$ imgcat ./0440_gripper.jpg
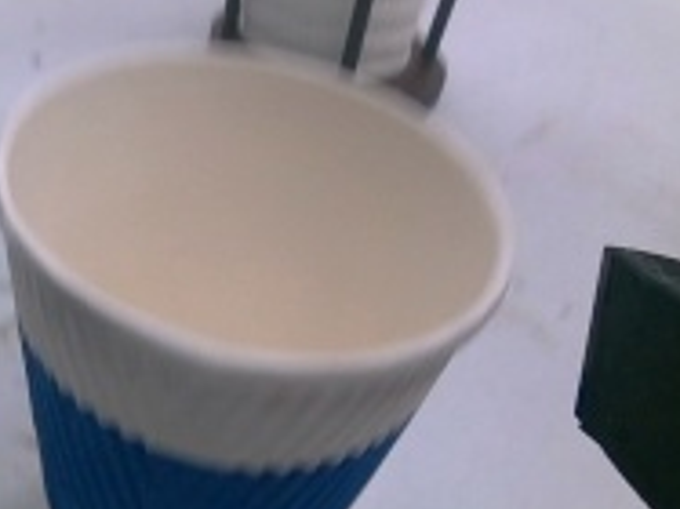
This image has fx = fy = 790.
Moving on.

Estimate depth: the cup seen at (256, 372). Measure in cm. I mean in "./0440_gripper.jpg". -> 9.8
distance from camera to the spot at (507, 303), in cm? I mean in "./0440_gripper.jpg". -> 26.5
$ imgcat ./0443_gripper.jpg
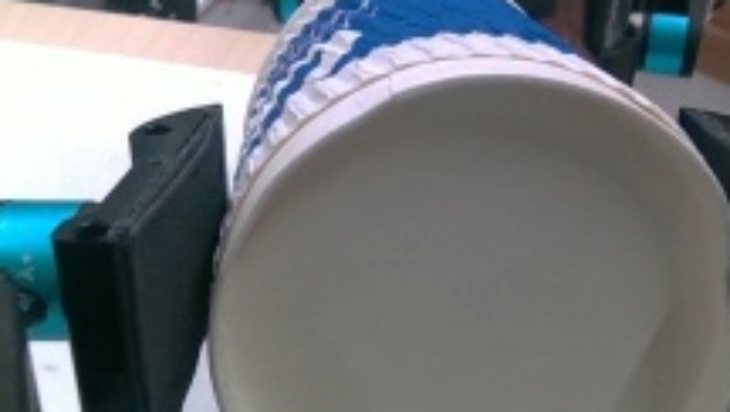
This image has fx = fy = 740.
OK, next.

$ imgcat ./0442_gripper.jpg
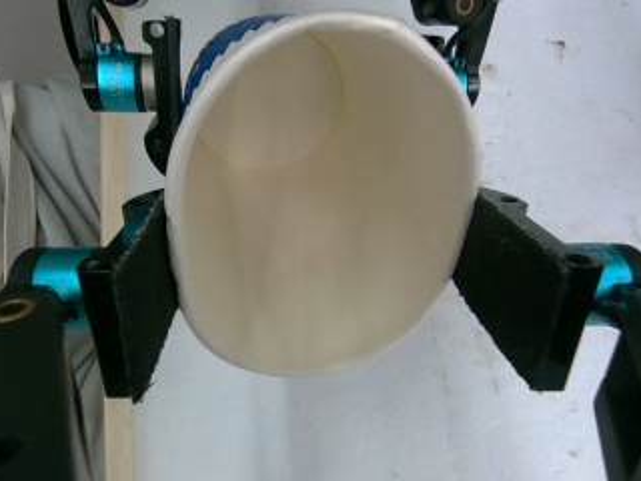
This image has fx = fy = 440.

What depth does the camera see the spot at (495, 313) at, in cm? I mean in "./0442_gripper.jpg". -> 9.6
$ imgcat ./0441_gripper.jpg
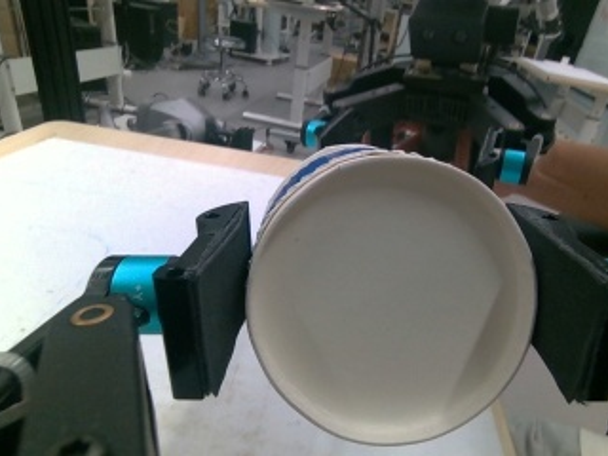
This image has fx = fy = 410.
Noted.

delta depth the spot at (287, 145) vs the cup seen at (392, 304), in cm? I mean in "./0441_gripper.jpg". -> 231.2
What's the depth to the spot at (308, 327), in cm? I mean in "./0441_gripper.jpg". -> 8.8
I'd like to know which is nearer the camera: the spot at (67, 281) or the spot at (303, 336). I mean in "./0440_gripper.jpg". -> spot at (67, 281)
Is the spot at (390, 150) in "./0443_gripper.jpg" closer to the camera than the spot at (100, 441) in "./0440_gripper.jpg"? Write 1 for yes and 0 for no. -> 1
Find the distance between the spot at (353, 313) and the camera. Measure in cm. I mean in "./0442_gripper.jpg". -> 12.2
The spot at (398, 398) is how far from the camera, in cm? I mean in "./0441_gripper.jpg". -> 8.9
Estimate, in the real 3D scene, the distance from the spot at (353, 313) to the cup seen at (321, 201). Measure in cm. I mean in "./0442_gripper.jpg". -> 4.1
